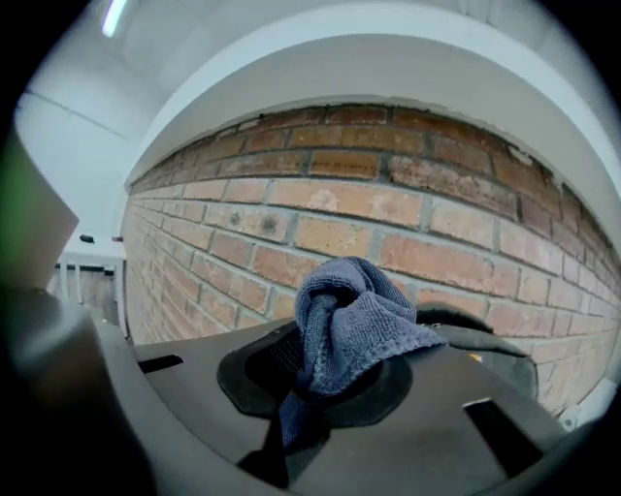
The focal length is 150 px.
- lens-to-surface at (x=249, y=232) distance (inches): 9.5
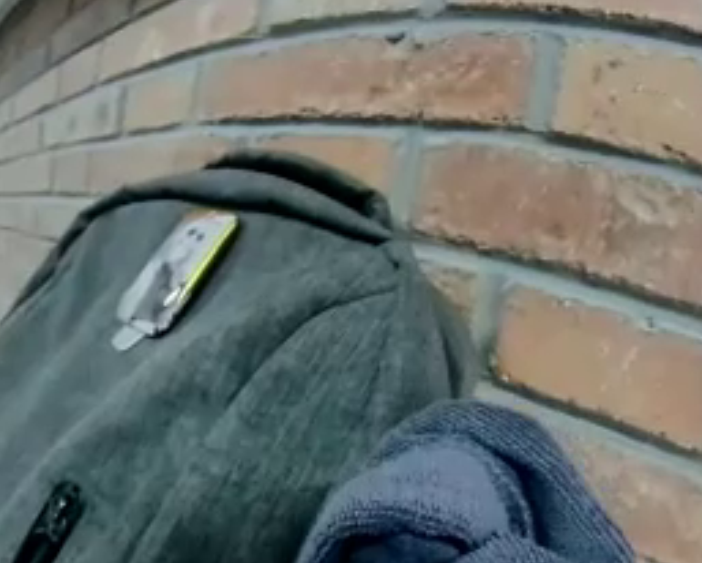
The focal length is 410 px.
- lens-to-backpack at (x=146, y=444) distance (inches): 4.5
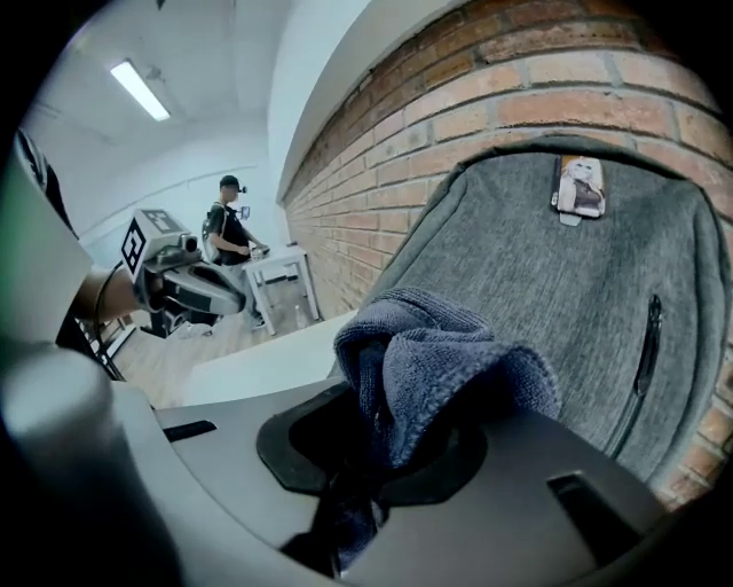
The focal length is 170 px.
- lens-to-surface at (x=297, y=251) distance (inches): 65.6
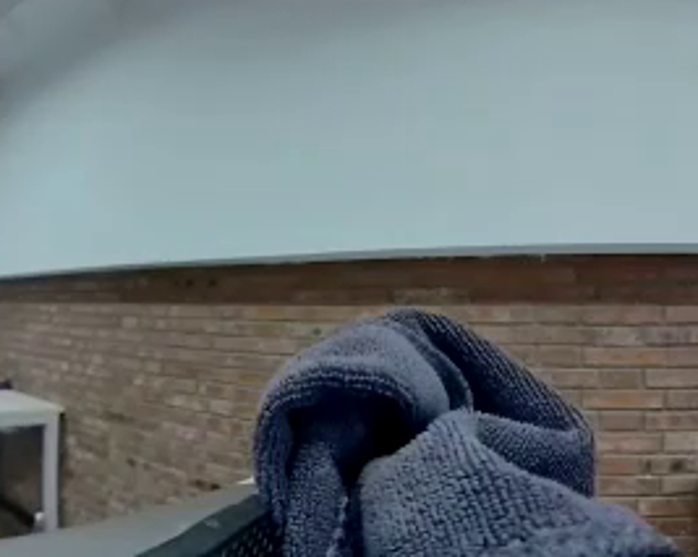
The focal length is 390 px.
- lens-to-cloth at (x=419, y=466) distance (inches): 3.0
